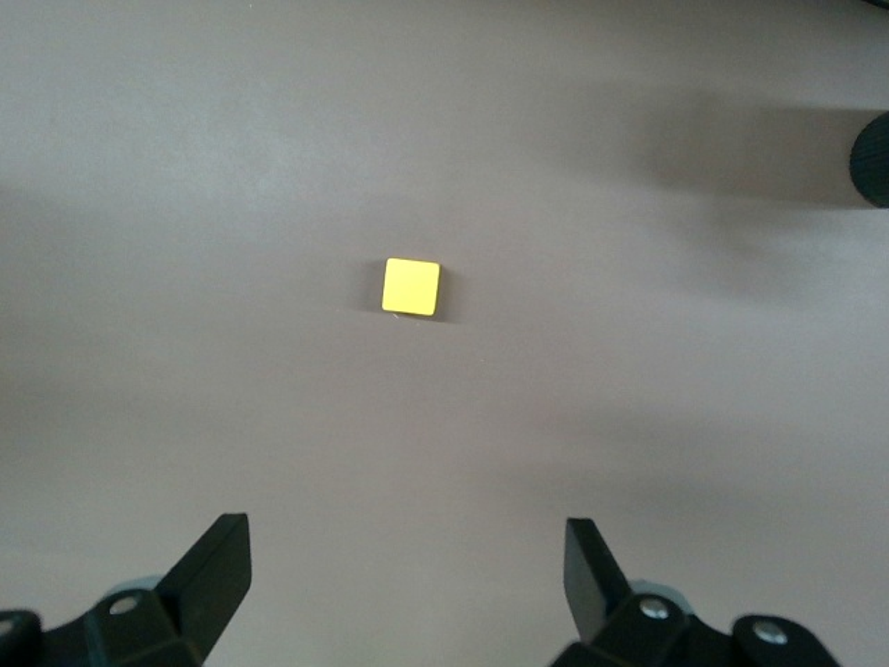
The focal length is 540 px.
Determine the physical width of the small bright yellow cube near (411, 281). -> Around 5.0 centimetres.
depth from camera for the small bright yellow cube near (411, 281) -> Around 51.4 centimetres.
